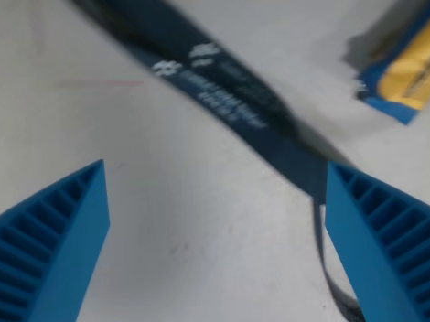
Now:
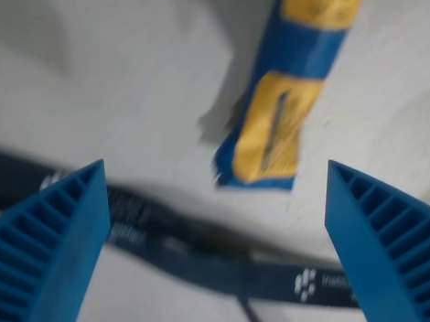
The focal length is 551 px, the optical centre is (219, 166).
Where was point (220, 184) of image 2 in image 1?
[358, 96]
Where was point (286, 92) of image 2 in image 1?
out of view
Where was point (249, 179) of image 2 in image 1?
[389, 99]
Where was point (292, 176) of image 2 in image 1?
[416, 111]
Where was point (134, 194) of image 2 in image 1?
[267, 86]
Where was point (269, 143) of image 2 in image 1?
[423, 72]
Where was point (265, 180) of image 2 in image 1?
[400, 105]
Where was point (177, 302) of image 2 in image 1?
[256, 198]
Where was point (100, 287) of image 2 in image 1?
[196, 162]
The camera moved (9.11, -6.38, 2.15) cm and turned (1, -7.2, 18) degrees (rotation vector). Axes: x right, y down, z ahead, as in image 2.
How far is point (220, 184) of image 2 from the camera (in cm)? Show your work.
In image 1: (358, 96)
Lens distortion: small
Corrected for the turn = (358, 96) rotated by (-1, 7.2, -18) degrees = (404, 51)
Disparity in x = 404 - 220 = 184 px
Pixels from centre = 404 - 219 = 185 px
Depth = (focal length * move right - pixels from centre * move ahead) / disparity = (551 * 9.11 - 185 * 2.15) / 184 = (5019.61 - 397.75) / 184 = 4621.86 / 184 = 25.1 cm
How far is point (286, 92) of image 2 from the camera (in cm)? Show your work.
In image 1: out of view, so can't triangulate
Depth: about 22.6 cm
